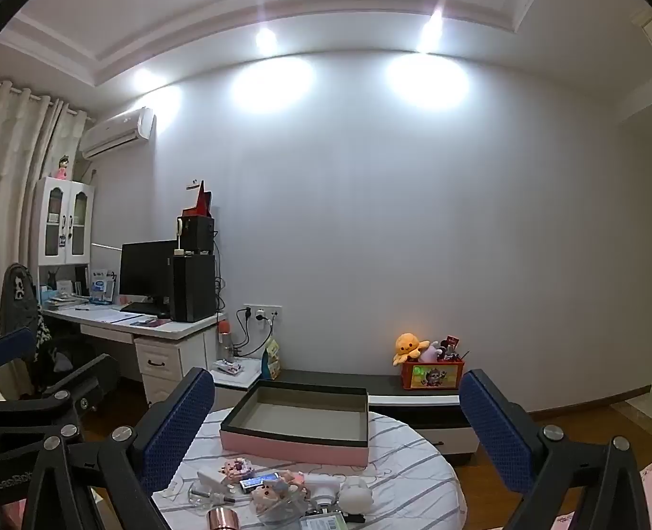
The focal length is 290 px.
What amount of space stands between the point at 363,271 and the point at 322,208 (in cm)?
42.2

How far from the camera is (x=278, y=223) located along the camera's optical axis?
1.67 metres

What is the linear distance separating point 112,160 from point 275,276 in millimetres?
1838

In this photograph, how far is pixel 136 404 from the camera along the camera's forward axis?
1.61m

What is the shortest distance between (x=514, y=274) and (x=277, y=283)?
1.40 m

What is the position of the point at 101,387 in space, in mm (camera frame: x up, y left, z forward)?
(-55, 108, 100)

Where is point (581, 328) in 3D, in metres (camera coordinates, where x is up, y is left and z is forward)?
(-0.386, -1.731, 1.382)

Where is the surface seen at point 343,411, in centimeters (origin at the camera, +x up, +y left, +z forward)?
(-33.9, -4.0, 61.9)

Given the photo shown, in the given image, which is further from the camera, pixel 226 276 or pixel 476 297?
pixel 226 276

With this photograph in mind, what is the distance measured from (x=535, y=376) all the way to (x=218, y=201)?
232.3 centimetres

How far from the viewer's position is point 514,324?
57.84 inches

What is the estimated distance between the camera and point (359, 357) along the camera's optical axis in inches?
62.88

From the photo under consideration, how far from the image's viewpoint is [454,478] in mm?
357

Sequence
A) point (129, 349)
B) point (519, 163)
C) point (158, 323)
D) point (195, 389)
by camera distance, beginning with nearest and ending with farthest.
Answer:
point (195, 389) < point (158, 323) < point (519, 163) < point (129, 349)

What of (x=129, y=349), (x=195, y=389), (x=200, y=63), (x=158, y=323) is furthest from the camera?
(x=129, y=349)

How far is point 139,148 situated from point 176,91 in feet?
1.76

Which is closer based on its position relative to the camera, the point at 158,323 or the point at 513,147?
the point at 158,323

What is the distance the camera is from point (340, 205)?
1.62m

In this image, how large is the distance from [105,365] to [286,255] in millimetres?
1557

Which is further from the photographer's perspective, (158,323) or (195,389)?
(158,323)

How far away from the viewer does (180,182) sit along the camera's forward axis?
5.822 ft

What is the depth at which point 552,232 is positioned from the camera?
1439 mm

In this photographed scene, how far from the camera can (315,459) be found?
423 millimetres
